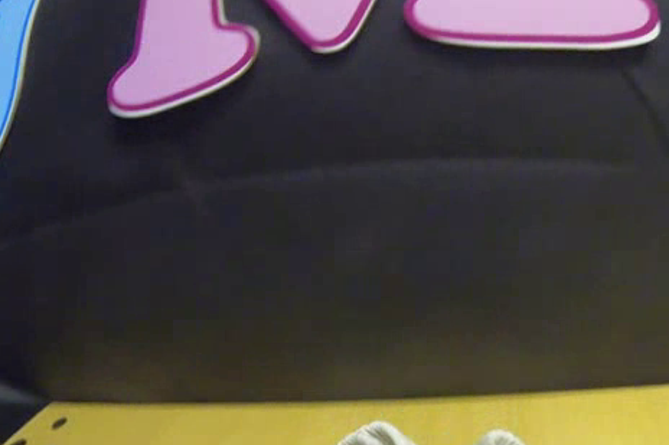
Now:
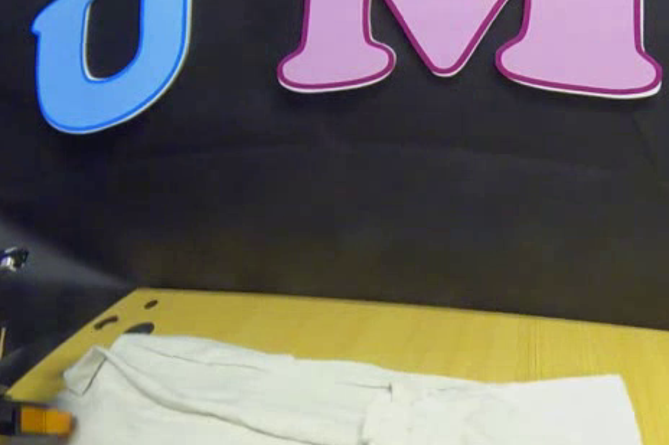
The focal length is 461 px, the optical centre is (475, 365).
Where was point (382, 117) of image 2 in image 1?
[258, 134]
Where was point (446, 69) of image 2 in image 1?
[332, 41]
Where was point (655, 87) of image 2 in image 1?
[652, 29]
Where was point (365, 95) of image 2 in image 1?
[225, 103]
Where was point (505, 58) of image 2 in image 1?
[420, 10]
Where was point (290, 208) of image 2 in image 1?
[166, 285]
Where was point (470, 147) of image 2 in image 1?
[390, 154]
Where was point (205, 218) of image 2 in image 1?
[79, 310]
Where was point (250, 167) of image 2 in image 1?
[109, 236]
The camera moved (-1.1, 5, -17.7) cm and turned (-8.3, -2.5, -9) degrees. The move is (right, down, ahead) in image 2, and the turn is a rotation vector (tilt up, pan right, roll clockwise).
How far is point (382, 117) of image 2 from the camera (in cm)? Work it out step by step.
Match in image 1: (258, 134)
Lens distortion: too large to triangulate
Depth by eye ≈ 40.6 cm
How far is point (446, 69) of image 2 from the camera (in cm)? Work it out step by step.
Match in image 1: (332, 41)
Lens distortion: too large to triangulate
Depth by eye ≈ 35.6 cm
